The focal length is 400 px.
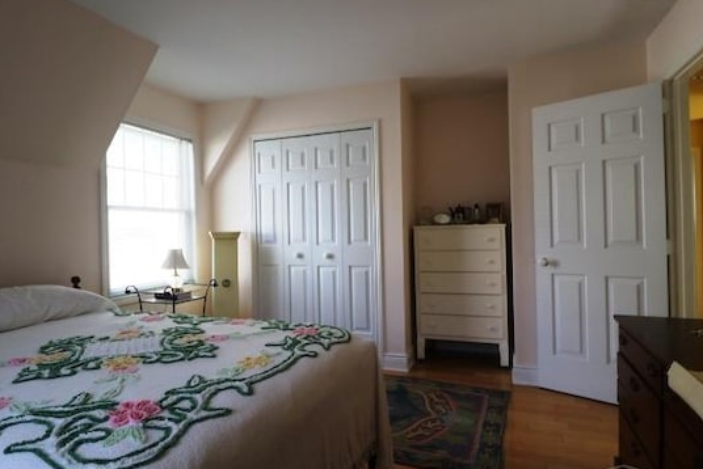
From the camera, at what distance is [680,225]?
245 centimetres

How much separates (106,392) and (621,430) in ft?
6.48

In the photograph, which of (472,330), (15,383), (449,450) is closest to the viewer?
(15,383)

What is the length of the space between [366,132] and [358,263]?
1.16 m

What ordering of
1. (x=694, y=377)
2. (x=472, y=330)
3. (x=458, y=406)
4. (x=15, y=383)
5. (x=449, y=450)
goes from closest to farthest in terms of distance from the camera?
(x=694, y=377)
(x=15, y=383)
(x=449, y=450)
(x=458, y=406)
(x=472, y=330)

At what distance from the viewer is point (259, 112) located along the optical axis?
388 centimetres

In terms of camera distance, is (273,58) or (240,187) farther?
(240,187)

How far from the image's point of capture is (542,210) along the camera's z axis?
9.57 feet

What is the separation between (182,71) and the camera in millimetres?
3136

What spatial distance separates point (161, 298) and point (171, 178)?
118cm

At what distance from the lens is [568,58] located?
116 inches

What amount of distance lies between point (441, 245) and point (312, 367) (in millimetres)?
2236

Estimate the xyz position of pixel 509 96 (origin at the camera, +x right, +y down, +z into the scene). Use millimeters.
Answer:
(1230, -1080, 3145)

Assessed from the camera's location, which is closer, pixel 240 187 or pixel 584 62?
pixel 584 62

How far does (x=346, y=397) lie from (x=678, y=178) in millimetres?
2378

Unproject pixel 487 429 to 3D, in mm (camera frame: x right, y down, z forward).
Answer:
(785, 1125, 2365)

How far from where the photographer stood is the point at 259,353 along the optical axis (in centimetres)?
160

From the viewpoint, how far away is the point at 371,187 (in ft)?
11.6

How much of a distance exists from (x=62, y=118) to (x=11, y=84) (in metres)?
0.35

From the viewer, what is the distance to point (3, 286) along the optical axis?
2402mm

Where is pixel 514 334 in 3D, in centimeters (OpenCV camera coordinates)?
(128, 79, 320)

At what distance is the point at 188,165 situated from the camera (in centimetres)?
388

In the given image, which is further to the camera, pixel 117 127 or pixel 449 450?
pixel 117 127
